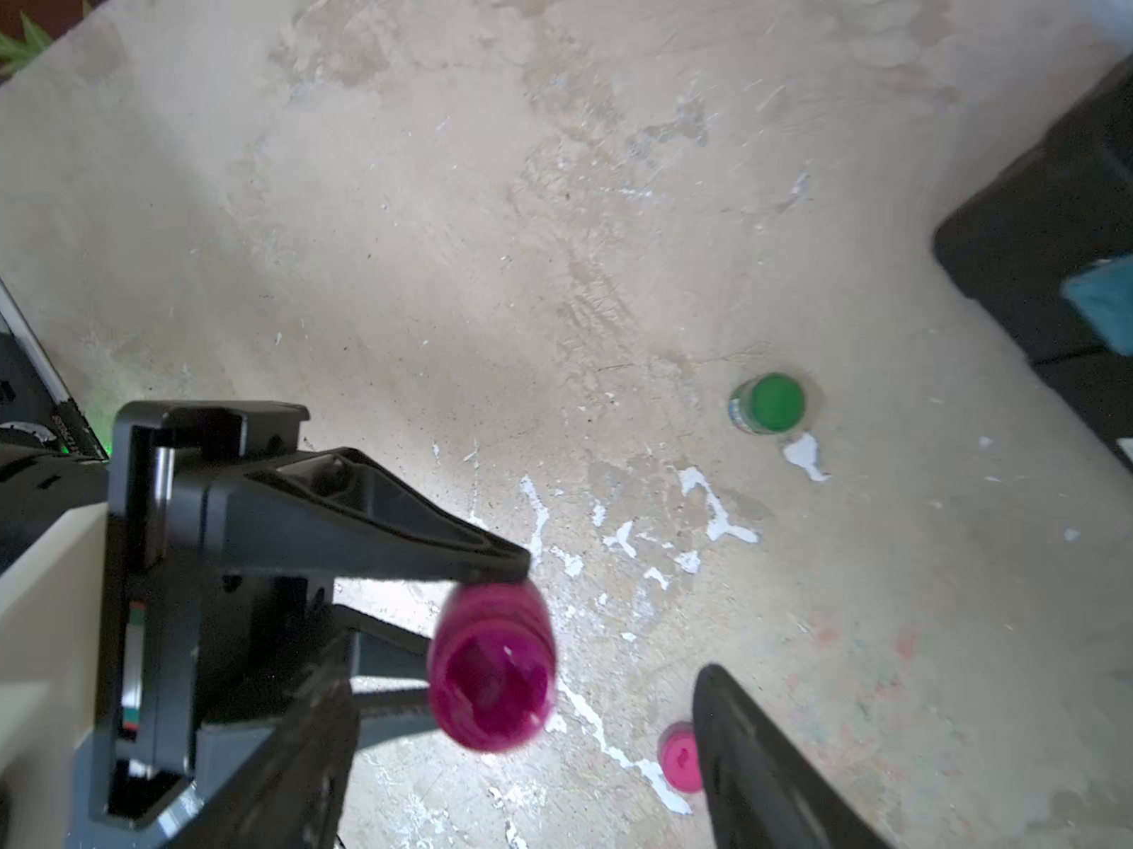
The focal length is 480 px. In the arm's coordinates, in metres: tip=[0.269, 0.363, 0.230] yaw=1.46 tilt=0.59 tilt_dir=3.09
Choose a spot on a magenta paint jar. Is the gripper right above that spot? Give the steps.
Magenta paint jar: pixel (490, 659)
Going straight down, the gripper lands at: (528, 668)
Gap right in the picture ≈ -0.009 m
Gap up in the picture ≈ 0.001 m
Picture right, in the arm's axes = (cos(yaw), sin(yaw)) = (cos(1.46), sin(1.46)) = (0.111, 0.994)
Picture up, in the arm's axes = (-sin(yaw), cos(yaw)) = (-0.994, 0.111)
Move = gap right × picture right + gap up × picture up = -0.009 × (0.111, 0.994) + 0.001 × (-0.994, 0.111) = (-0.002, -0.009) m
New position = tip + move = (0.269, 0.363) + (-0.002, -0.009) = (0.267, 0.354) m
Distance to move = √((-0.002)² + (-0.009)²) = 0.009 m
Lined up (within 0.02 m)? 0.009 < 0.02, so yes
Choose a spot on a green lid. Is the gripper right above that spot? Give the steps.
Green lid: pixel (773, 405)
Going straight down, the gripper lands at: (528, 668)
Gap right in the picture ≈ 0.136 m
Gap up in the picture ≈ 0.084 m
Picture right, in the arm's axes = (cos(yaw), sin(yaw)) = (cos(1.46), sin(1.46)) = (0.111, 0.994)
Picture up, in the arm's axes = (-sin(yaw), cos(yaw)) = (-0.994, 0.111)
Move = gap right × picture right + gap up × picture up = 0.136 × (0.111, 0.994) + 0.084 × (-0.994, 0.111) = (-0.068, 0.145) m
New position = tip + move = (0.269, 0.363) + (-0.068, 0.145) = (0.201, 0.508) m
Distance to move = √((-0.068)² + 0.145²) = 0.160 m
Lined up (within 0.02 m)? 0.160 ≥ 0.02, so no
